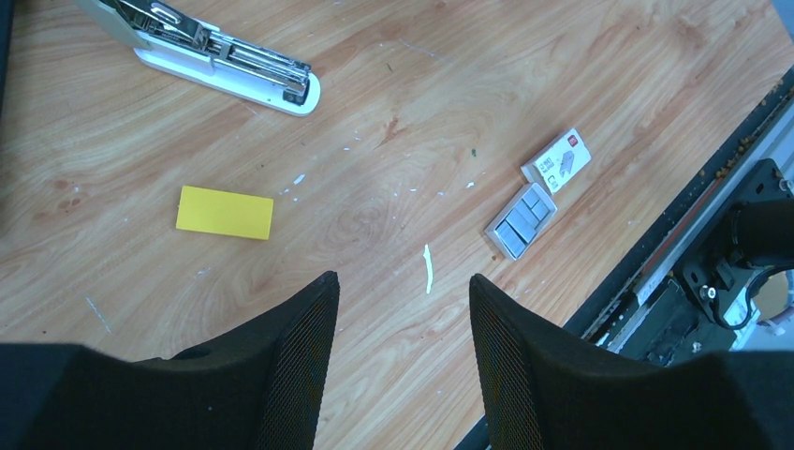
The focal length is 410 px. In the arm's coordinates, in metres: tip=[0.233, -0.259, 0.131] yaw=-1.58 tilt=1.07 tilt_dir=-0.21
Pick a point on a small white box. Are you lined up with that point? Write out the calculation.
Small white box: pixel (558, 163)
Going straight down, the gripper lands at: (337, 284)
Error right in the picture ~ 0.165 m
Error up in the picture ~ 0.099 m
Picture right, in the arm's axes = (cos(yaw), sin(yaw)) = (cos(-1.58), sin(-1.58)) = (-0.009, -1.000)
Picture up, in the arm's axes = (-sin(yaw), cos(yaw)) = (1.000, -0.009)
Move = error right * picture right + error up * picture up = 0.165 * (-0.009, -1.000) + 0.099 * (1.000, -0.009) = (0.098, -0.166) m
Target = tip + move = (0.233, -0.259) + (0.098, -0.166) = (0.331, -0.425) m
Distance to move = sqrt(0.098**2 + (-0.166)**2) = 0.193 m
Lined up (within 0.02 m)? 0.193 >= 0.02, so no
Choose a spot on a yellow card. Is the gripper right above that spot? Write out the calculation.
Yellow card: pixel (216, 211)
Going straight down, the gripper lands at: (337, 284)
Error right in the picture ~ -0.075 m
Error up in the picture ~ 0.038 m
Picture right, in the arm's axes = (cos(yaw), sin(yaw)) = (cos(-1.58), sin(-1.58)) = (-0.009, -1.000)
Picture up, in the arm's axes = (-sin(yaw), cos(yaw)) = (1.000, -0.009)
Move = error right * picture right + error up * picture up = -0.075 * (-0.009, -1.000) + 0.038 * (1.000, -0.009) = (0.039, 0.075) m
Target = tip + move = (0.233, -0.259) + (0.039, 0.075) = (0.272, -0.184) m
Distance to move = sqrt(0.039**2 + 0.075**2) = 0.085 m
Lined up (within 0.02 m)? 0.085 >= 0.02, so no
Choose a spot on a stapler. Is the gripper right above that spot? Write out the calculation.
Stapler: pixel (180, 44)
Going straight down, the gripper lands at: (337, 284)
Error right in the picture ~ -0.099 m
Error up in the picture ~ 0.123 m
Picture right, in the arm's axes = (cos(yaw), sin(yaw)) = (cos(-1.58), sin(-1.58)) = (-0.009, -1.000)
Picture up, in the arm's axes = (-sin(yaw), cos(yaw)) = (1.000, -0.009)
Move = error right * picture right + error up * picture up = -0.099 * (-0.009, -1.000) + 0.123 * (1.000, -0.009) = (0.124, 0.098) m
Target = tip + move = (0.233, -0.259) + (0.124, 0.098) = (0.357, -0.161) m
Distance to move = sqrt(0.124**2 + 0.098**2) = 0.158 m
Lined up (within 0.02 m)? 0.158 >= 0.02, so no
